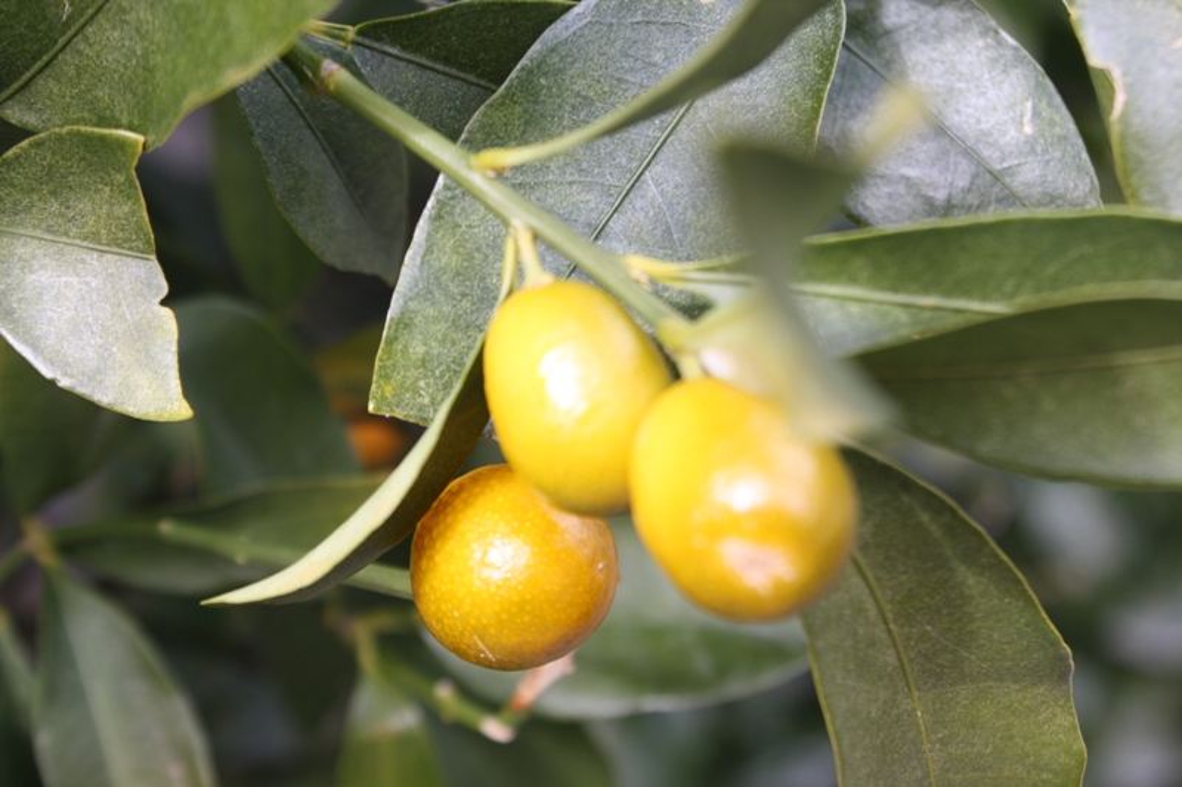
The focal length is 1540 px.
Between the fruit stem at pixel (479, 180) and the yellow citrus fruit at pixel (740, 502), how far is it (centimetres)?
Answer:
A string stretched from the yellow citrus fruit at pixel (740, 502) to the fruit stem at pixel (479, 180) would measure 6.4 centimeters.
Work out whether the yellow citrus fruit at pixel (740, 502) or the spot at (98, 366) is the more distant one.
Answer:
In this photo, of the yellow citrus fruit at pixel (740, 502) and the spot at (98, 366), the more distant one is the spot at (98, 366).
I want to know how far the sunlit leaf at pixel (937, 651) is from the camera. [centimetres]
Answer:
The depth of the sunlit leaf at pixel (937, 651) is 21.5 centimeters.
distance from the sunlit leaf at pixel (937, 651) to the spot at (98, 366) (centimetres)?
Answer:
Going straight from the sunlit leaf at pixel (937, 651) to the spot at (98, 366) covers 12.2 centimeters.
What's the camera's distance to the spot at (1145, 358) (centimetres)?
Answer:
The depth at the spot at (1145, 358) is 19.1 centimeters.
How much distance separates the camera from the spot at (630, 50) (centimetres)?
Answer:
The spot at (630, 50) lies at roughly 22.6 centimeters from the camera.
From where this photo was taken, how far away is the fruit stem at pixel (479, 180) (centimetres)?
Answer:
Measured from the camera, the fruit stem at pixel (479, 180) is 20.1 centimeters away.
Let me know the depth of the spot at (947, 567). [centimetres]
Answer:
From the viewpoint of this photo, the spot at (947, 567) is 21.2 centimeters away.
